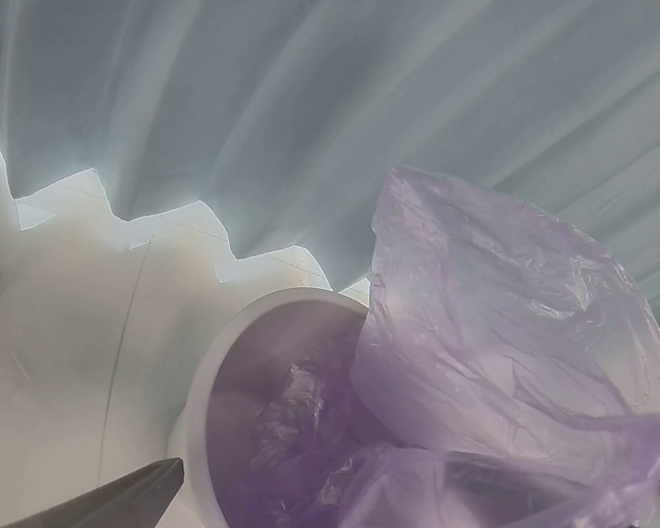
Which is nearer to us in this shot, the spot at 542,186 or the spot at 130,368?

The spot at 130,368.

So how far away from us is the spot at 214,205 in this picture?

Roughly 461 mm.

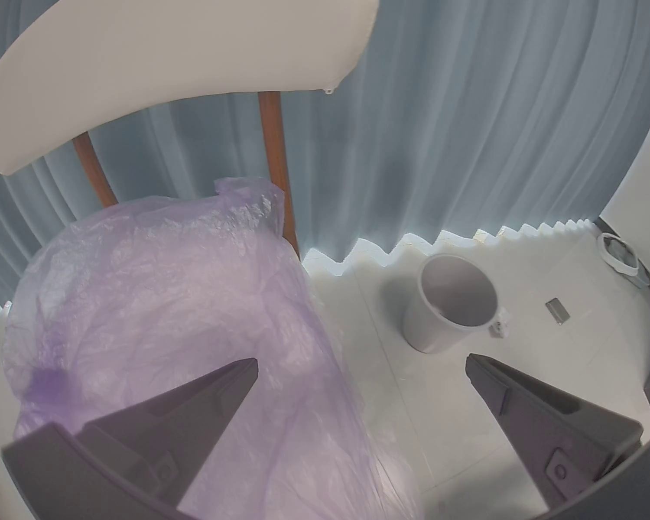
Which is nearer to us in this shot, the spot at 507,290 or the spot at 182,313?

The spot at 182,313.

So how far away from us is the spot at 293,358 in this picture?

Roughly 183 mm.

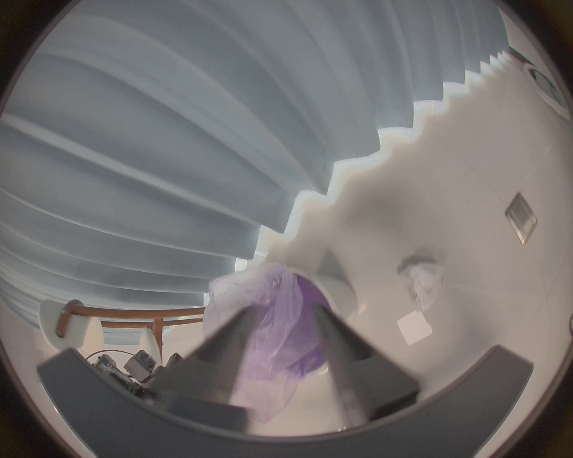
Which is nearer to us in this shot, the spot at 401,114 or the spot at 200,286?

The spot at 401,114.

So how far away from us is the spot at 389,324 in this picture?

Roughly 329 mm.

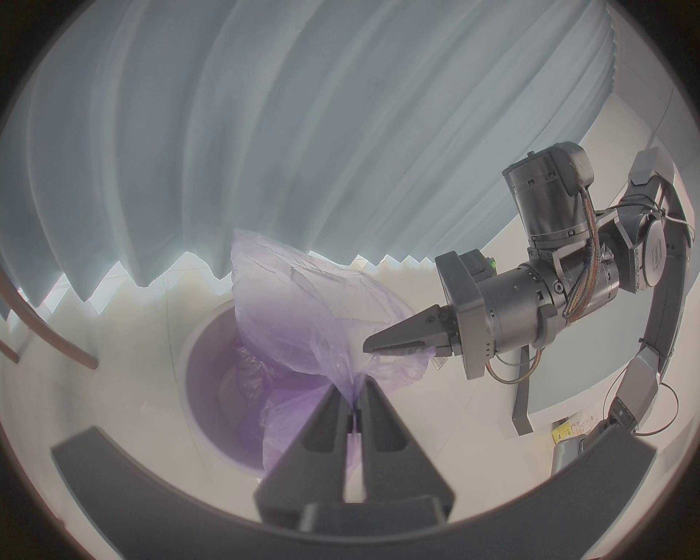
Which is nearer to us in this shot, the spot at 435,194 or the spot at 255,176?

The spot at 255,176.

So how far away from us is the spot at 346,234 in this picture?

Roughly 614 mm.

